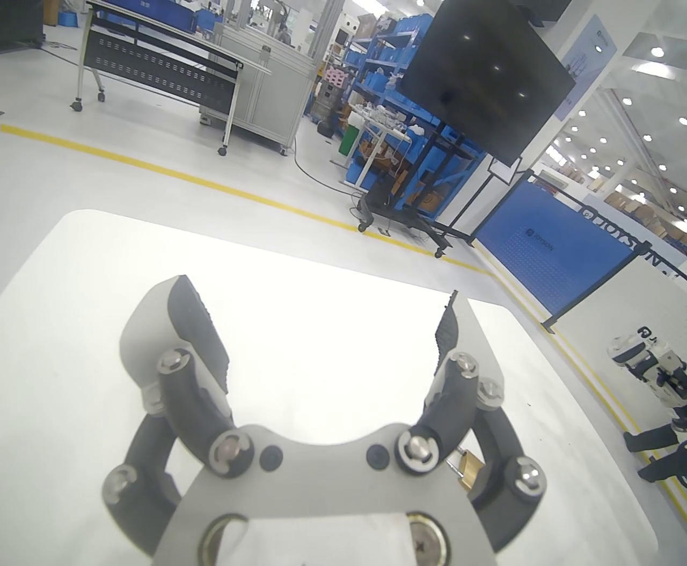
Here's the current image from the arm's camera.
depth separation the surface at (x=561, y=410) to the surface at (x=147, y=25) ... 93 cm
z offset the surface at (x=506, y=236) from the surface at (x=133, y=141) ... 141 cm
the surface at (x=542, y=209) range from camera ... 286 cm
the surface at (x=518, y=207) z distance from camera ... 312 cm
distance camera to the surface at (x=355, y=165) ... 295 cm
point-to-point distance the surface at (x=355, y=165)–the surface at (x=506, y=236) ... 211 cm
